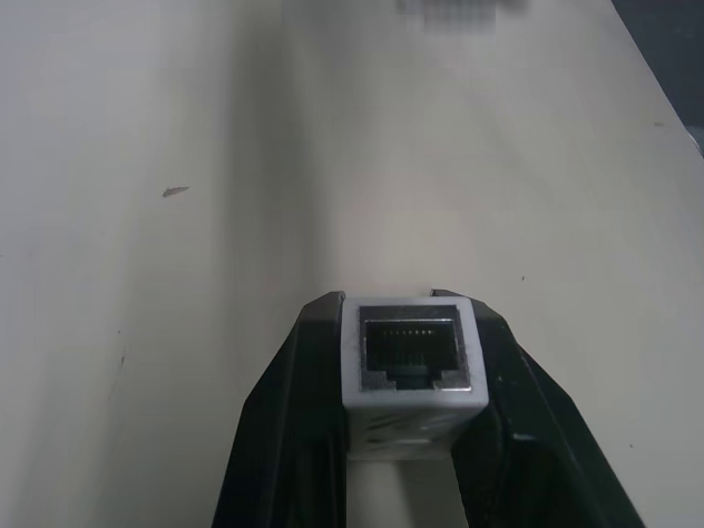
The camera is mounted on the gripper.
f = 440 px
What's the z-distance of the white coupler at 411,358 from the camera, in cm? Depth: 7 centimeters.
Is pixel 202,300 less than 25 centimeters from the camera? Yes.
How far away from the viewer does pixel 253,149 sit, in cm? Its depth is about 13 centimeters.
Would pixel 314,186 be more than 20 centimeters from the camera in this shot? No.
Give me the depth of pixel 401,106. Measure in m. I'd say 0.14 meters.
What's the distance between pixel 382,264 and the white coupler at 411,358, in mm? Looks like 47 millimeters.
